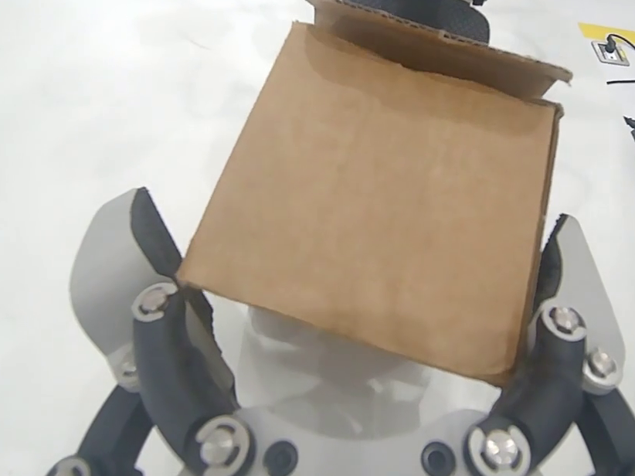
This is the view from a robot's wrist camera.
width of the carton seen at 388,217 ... 3.4 inches
